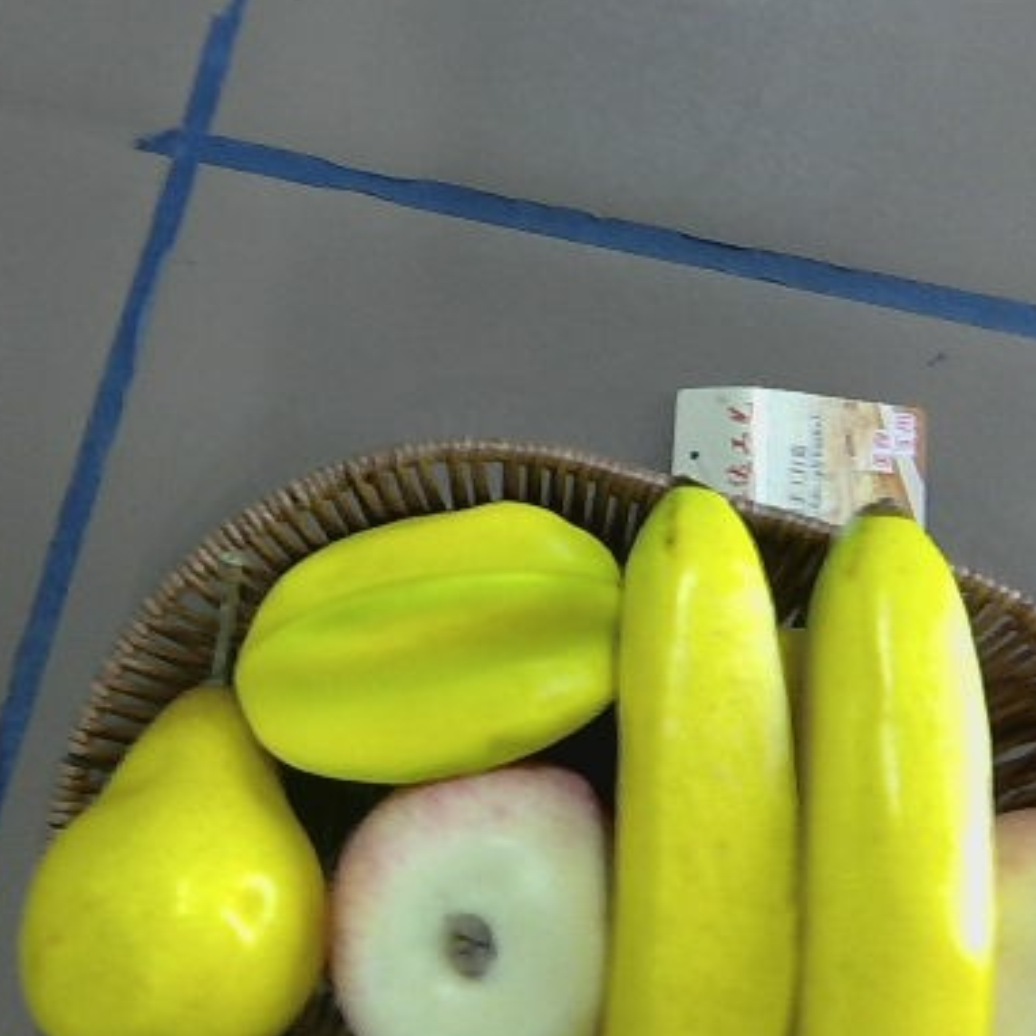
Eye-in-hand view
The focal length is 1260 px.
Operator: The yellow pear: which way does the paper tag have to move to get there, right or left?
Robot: Left
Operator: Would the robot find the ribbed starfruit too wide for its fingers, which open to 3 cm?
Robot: Yes
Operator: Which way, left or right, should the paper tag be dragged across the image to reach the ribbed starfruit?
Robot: Left
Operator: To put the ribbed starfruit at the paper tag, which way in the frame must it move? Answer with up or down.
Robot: Up
